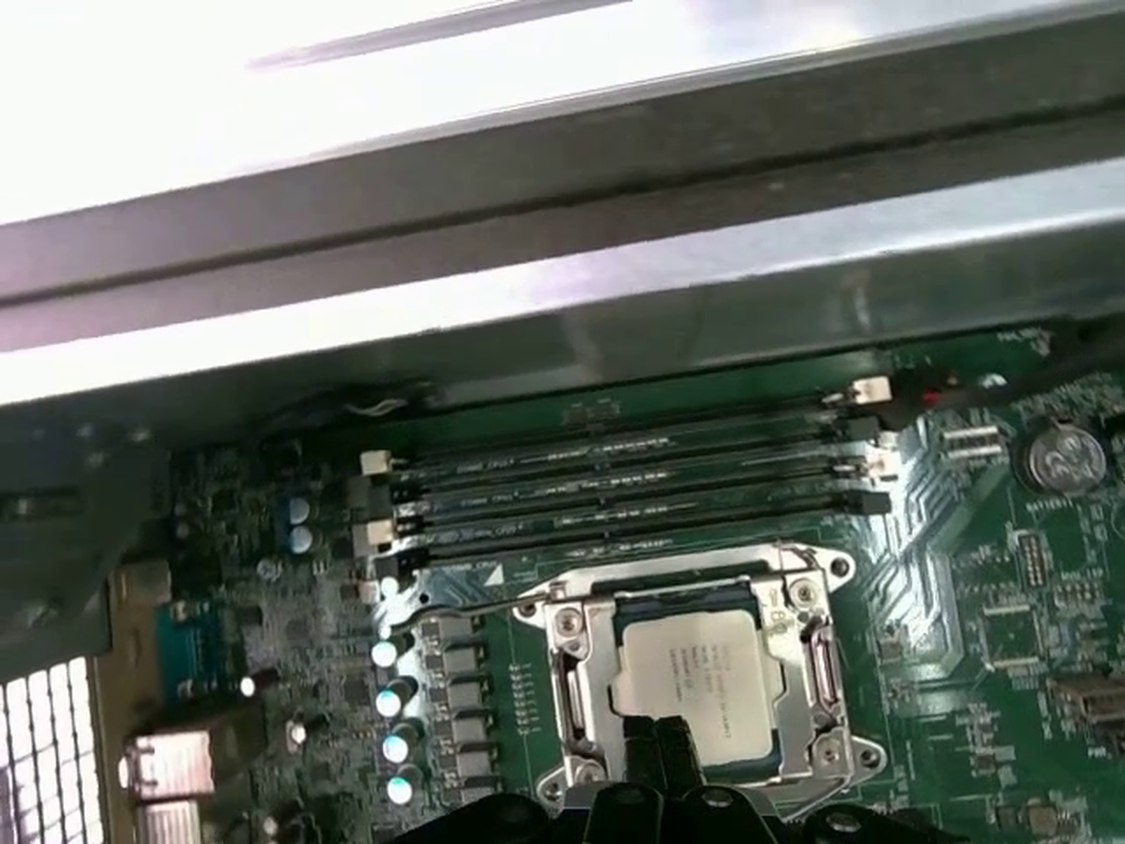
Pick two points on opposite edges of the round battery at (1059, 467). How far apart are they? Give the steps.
True span ≈ 2.1 cm
Edges: (1059, 421), (1059, 494)
Span in the image = 494 - 421 = 73 px
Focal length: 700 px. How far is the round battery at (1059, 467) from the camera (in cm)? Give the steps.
Depth = focal length * true span / span in the image = 700 * 2.1 / 73 = 20.1 cm
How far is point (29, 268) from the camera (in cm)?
7.2
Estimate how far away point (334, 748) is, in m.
0.218
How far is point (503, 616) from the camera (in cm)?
21.5
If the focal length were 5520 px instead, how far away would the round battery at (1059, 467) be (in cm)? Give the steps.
Depth = focal length * true span / span in the image = 5520 * 2.1 / 73 = 158.8 cm
